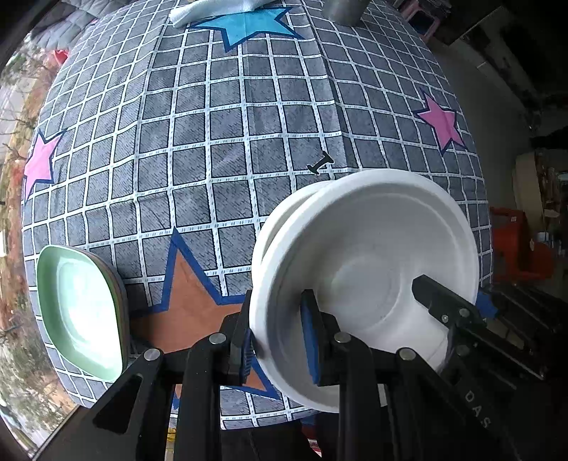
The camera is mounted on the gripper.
Operator: Tell me how far into the scene the grey checked cloth near (248, 106) sits, measured from the camera. Measure in m.
Robot: approximately 0.179 metres
Operator: Is pixel (456, 266) or is pixel (163, 124) the farther one from the camera?
Robot: pixel (163, 124)
Operator: Give me the depth of pixel (173, 134). Measure in m.
Robot: approximately 0.169 metres
Operator: depth of pixel (359, 125) relative to pixel (153, 181), how much more
Measure in m.
Robot: approximately 0.028 metres
